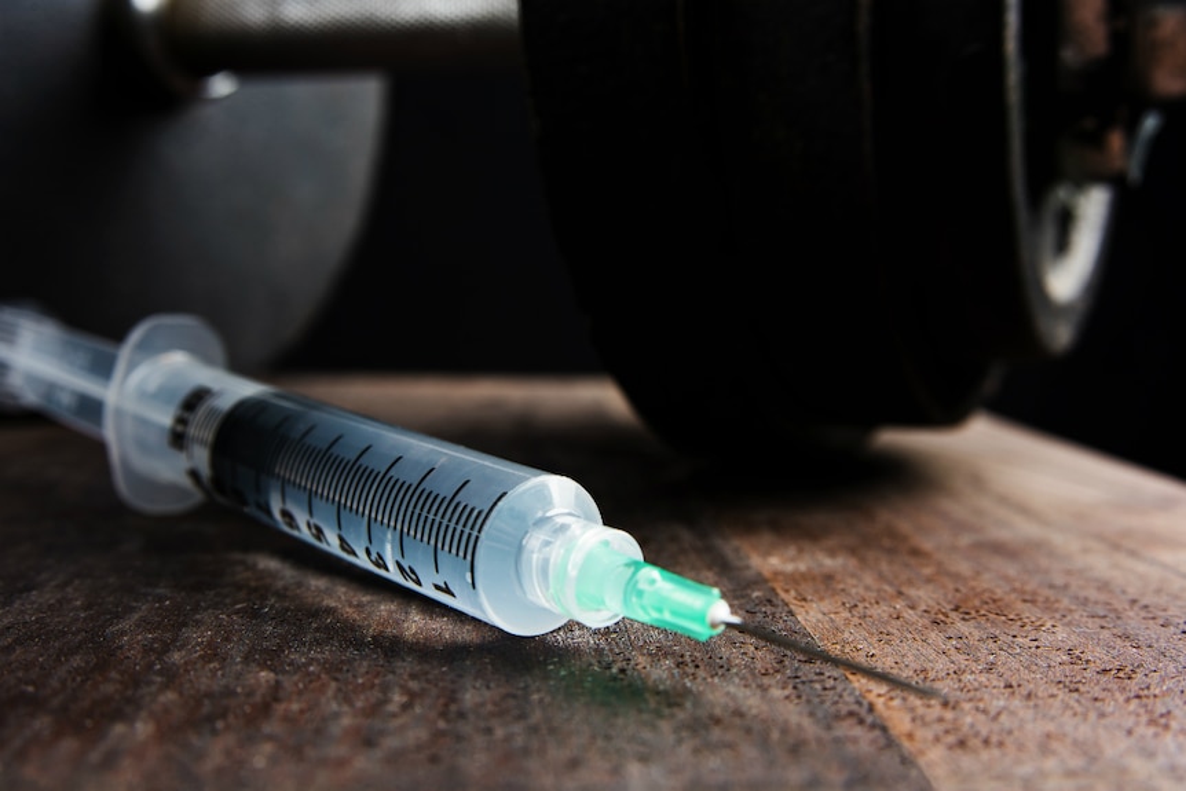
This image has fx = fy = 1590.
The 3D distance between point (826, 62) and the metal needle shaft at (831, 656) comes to 9.1cm.
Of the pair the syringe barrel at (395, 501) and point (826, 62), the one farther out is point (826, 62).
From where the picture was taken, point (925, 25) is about 22.6cm away.
